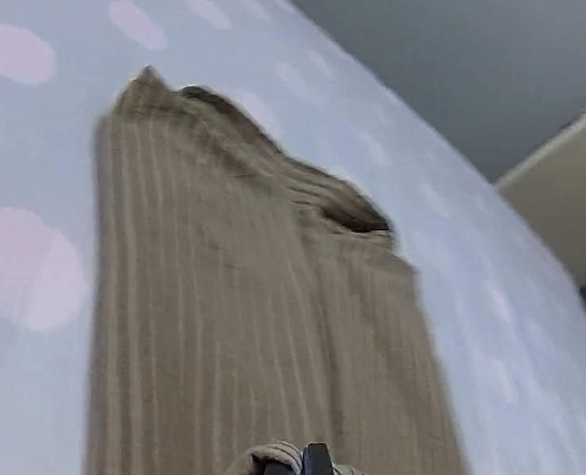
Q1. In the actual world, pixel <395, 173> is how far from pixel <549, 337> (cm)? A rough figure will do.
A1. ~38 cm

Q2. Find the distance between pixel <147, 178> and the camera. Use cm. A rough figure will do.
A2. 38 cm, roughly.

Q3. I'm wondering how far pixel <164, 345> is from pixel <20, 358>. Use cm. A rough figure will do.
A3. About 8 cm.

